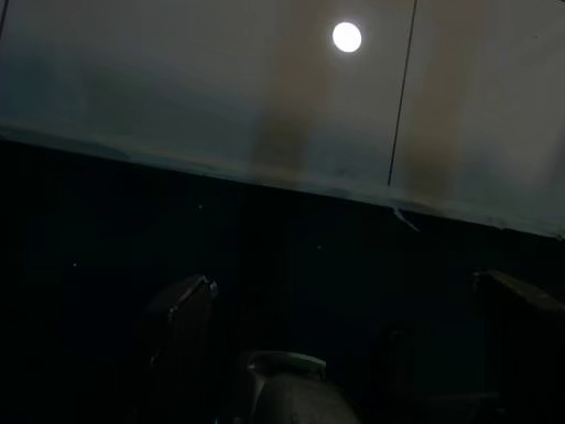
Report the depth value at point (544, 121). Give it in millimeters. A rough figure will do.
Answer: 782
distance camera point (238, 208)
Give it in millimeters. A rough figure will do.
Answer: 672
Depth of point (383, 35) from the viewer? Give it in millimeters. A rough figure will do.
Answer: 734
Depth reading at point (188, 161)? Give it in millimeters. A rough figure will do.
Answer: 663
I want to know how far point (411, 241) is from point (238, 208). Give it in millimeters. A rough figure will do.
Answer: 282
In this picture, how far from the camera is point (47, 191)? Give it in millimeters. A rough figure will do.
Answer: 627
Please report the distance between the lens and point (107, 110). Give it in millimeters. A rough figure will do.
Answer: 649
